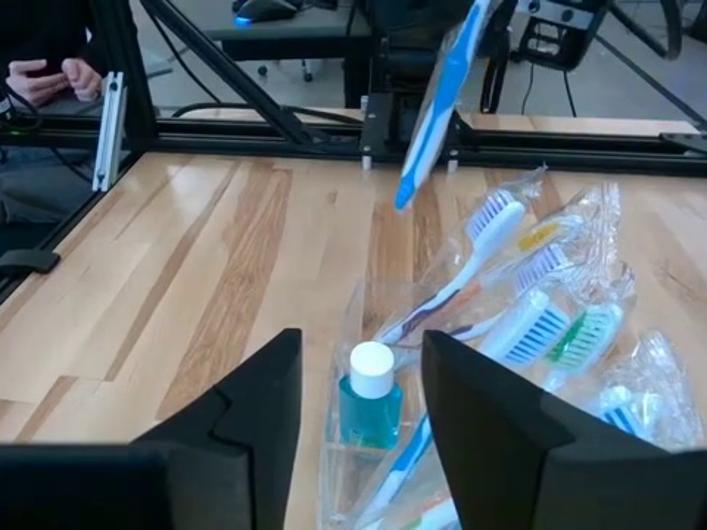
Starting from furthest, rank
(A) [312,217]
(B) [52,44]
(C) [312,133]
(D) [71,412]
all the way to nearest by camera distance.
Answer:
(B) [52,44], (C) [312,133], (A) [312,217], (D) [71,412]

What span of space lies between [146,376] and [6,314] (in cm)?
15.4

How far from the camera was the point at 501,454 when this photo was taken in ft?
0.227

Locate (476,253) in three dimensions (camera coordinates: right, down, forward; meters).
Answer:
(0.056, -0.005, 0.224)

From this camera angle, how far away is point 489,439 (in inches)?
2.86

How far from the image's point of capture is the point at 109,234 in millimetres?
477

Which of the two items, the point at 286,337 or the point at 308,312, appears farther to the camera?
the point at 308,312

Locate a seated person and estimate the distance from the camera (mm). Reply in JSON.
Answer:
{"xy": [11, 196], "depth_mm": 986}

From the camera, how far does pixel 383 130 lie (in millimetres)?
619

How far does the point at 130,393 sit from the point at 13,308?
0.516ft

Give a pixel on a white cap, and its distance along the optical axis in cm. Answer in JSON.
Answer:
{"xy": [371, 364], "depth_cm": 24.2}

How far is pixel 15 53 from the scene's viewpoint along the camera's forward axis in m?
0.962

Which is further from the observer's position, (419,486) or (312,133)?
(312,133)

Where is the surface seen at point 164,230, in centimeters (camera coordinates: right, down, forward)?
(-19.8, -3.6, 48.7)

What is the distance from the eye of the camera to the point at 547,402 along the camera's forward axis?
0.072m

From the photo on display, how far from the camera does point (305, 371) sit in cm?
35.3

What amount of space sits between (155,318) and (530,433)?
377 mm

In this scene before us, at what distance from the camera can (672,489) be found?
1.61 inches

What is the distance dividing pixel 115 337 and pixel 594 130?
65.4cm
